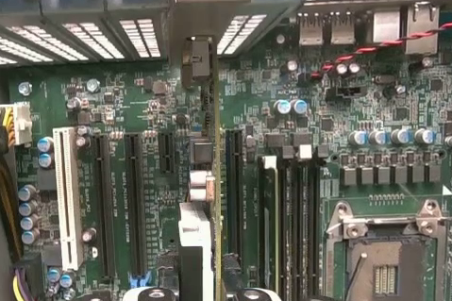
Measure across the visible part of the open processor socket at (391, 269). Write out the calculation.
True size ≈ 7.5 cm
Edges: (326, 269), (443, 269)
Size in pixels = 443 - 326 = 117 px
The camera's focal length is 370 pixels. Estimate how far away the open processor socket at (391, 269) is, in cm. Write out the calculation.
Depth = focal length · true size / size in pixels = 370 · 7.5 / 117 = 23.7 cm
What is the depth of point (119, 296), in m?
0.24
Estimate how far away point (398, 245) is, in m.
0.23
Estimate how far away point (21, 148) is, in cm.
23.0
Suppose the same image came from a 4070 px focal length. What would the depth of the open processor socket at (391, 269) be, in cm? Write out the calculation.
Depth = focal length · true size / size in pixels = 4070 · 7.5 / 117 = 260.9 cm
